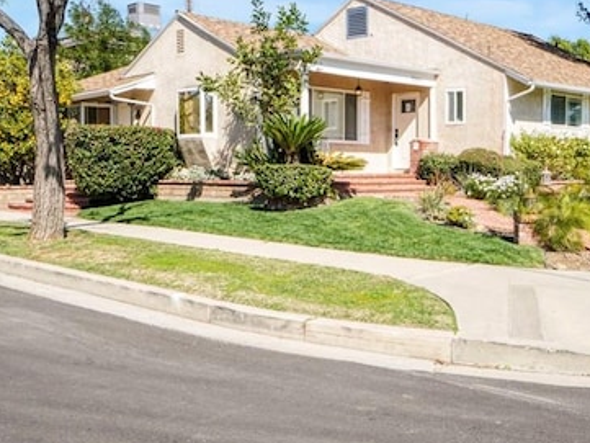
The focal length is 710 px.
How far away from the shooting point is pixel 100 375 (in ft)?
19.0

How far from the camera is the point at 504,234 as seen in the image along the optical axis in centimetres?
1204

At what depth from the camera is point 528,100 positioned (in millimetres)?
21050

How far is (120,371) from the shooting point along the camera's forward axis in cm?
586

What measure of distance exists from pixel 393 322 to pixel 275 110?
10.8 meters

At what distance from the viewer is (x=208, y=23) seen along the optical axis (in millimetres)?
20581

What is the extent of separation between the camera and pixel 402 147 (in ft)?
72.9

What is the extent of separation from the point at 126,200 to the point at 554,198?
11.1m

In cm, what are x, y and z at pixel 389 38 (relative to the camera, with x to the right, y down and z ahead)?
(317, -613, 2343)

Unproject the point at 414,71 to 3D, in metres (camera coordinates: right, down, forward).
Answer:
(3.56, -4.49, 20.84)

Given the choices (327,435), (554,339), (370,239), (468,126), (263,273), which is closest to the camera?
(327,435)

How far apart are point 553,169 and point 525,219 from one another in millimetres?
9505

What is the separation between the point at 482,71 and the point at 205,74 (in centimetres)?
808

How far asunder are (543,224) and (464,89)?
11135mm

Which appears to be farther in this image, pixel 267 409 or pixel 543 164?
pixel 543 164

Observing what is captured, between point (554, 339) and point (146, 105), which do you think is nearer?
point (554, 339)

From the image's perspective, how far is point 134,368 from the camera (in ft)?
19.5

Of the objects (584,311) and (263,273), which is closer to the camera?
(584,311)

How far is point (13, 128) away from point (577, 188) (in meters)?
15.6

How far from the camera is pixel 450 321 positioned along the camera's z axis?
22.6 ft

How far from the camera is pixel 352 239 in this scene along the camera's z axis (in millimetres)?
11814

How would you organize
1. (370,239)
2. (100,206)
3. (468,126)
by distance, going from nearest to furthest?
(370,239) < (100,206) < (468,126)

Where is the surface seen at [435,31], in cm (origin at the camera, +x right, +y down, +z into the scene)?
(443, -599, 2193)
